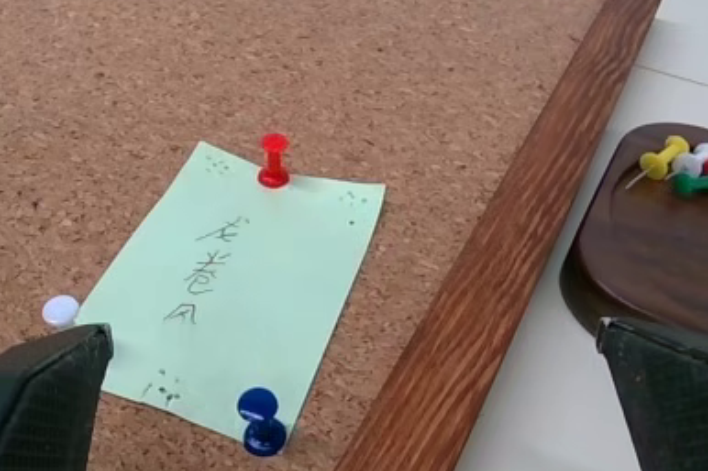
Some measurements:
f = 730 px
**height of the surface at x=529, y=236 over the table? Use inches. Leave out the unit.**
0.6

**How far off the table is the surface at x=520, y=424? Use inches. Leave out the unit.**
0.0

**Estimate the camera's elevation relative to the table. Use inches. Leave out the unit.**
4.9

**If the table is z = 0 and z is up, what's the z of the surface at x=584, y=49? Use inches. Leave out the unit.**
0.7

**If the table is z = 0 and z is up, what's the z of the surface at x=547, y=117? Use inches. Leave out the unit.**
0.6

